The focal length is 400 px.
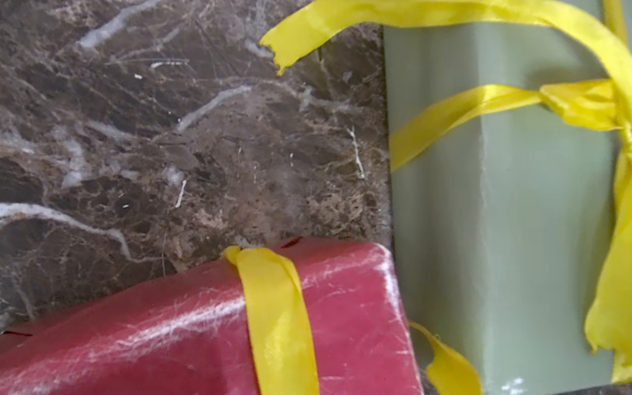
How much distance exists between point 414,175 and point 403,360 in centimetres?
9.3

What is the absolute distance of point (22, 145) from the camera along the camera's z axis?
148 millimetres

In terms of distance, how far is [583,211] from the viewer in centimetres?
18.3

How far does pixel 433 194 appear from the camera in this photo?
18.7cm

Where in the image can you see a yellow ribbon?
(582, 103)

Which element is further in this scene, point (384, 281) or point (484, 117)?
point (484, 117)

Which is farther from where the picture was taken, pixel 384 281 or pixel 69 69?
pixel 69 69

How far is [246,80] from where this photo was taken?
0.637 ft

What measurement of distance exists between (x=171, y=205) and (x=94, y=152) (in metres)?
0.040

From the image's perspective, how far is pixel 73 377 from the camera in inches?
3.39

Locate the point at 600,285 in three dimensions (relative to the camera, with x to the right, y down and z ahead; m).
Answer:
(0.106, 0.032, 0.177)

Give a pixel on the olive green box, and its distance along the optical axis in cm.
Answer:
[533,237], 17.3 cm

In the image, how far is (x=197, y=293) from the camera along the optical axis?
10.8 cm

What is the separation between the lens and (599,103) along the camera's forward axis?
6.86 inches

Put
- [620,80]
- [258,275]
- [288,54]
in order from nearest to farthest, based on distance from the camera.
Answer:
1. [258,275]
2. [620,80]
3. [288,54]

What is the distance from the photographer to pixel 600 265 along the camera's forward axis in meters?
0.185

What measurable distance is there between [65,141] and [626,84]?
21.9 cm

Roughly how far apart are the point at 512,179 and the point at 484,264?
33 millimetres

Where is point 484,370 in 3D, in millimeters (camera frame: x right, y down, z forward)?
(61, 61, 162)
